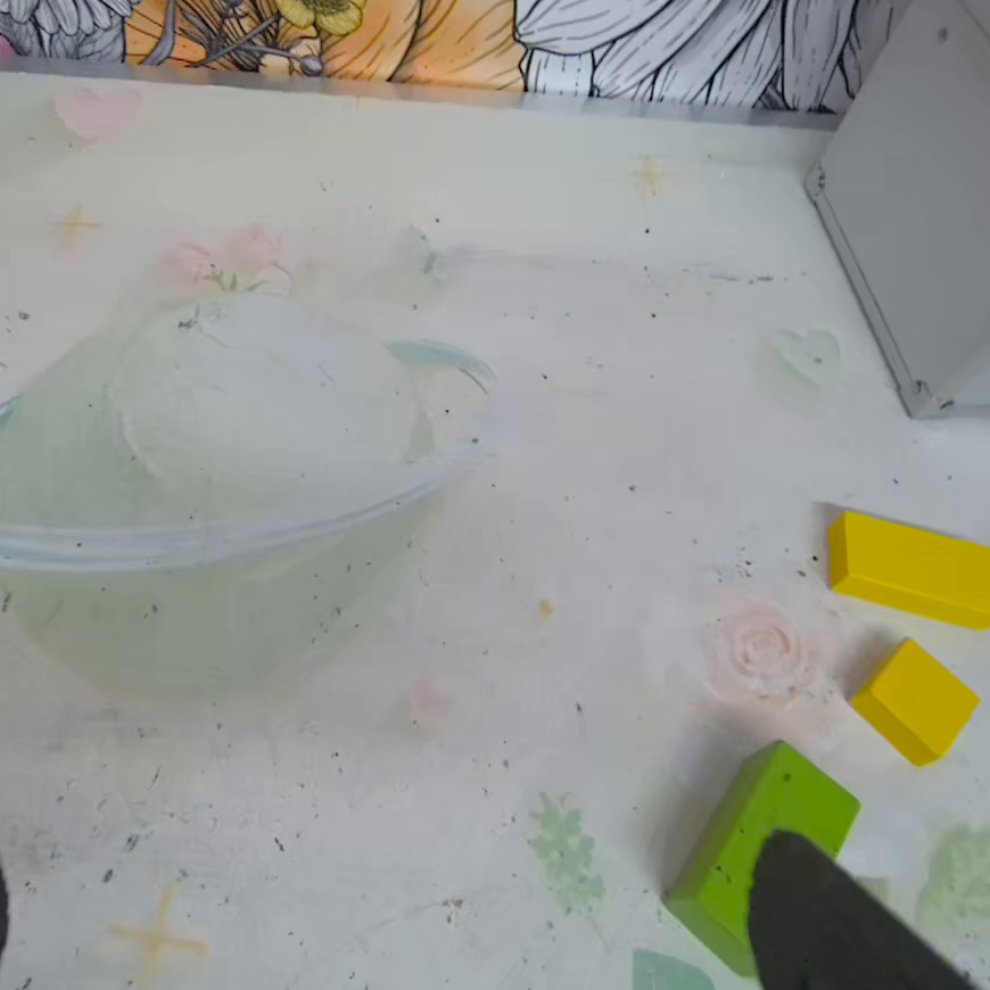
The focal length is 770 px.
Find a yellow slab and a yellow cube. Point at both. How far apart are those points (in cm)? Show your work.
Yellow slab: at (914, 570), depth ≈ 30.9 cm
Yellow cube: at (914, 703), depth ≈ 28.2 cm
Difference across the image ≈ 4.6 cm
Depth difference = 30.9 - 28.2 = 2.7 cm
Distance = √(difference across the image² + depth difference²) = √(4.6² + 2.7²) = 5.3 cm
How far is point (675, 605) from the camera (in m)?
0.315
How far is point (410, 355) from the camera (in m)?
0.378
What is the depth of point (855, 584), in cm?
31.0
